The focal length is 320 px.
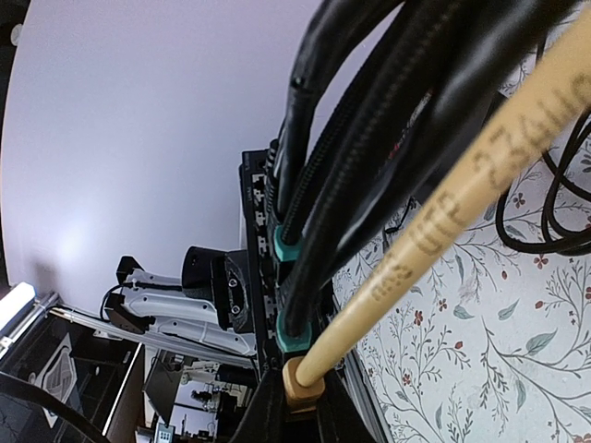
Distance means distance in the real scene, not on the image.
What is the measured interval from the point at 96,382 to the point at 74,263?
14.505 feet

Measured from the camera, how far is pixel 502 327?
221 millimetres

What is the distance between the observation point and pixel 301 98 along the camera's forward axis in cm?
6.6

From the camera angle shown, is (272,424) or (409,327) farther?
(409,327)

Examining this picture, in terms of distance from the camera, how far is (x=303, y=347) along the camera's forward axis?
0.274ft

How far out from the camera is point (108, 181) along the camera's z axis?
64.5cm

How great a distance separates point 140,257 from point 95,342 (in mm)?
393

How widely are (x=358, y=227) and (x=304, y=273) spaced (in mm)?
17

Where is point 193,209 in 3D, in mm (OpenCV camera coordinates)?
(-236, -22, 692)

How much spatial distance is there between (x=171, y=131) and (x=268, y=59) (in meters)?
0.261

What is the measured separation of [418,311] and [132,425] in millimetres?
4791

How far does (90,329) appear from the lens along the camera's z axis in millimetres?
810

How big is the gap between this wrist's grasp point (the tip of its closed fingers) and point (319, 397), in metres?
0.020

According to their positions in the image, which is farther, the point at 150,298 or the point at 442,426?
the point at 150,298

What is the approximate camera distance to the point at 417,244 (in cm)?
4.5

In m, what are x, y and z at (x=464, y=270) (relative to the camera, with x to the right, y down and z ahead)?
(0.173, 0.053, 0.294)

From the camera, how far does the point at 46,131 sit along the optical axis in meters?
0.582

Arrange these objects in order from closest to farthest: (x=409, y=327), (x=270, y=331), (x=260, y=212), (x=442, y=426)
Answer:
1. (x=270, y=331)
2. (x=260, y=212)
3. (x=442, y=426)
4. (x=409, y=327)

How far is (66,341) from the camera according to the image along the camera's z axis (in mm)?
2913

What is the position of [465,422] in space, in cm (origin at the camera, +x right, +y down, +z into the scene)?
(15.5, 18.6, 21.9)

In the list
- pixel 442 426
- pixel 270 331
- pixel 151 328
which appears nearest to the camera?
pixel 270 331

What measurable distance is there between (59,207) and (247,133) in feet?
1.713

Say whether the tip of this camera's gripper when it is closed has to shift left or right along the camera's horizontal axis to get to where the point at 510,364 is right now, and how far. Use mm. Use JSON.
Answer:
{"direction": "right", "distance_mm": 174}

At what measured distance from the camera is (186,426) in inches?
114.76

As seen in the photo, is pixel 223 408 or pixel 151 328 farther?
pixel 223 408

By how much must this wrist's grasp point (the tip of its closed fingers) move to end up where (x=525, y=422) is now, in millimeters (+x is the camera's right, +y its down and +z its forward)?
(173, 102, 67)

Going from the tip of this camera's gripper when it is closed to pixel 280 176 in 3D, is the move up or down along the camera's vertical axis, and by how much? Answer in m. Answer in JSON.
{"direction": "up", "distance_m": 0.065}
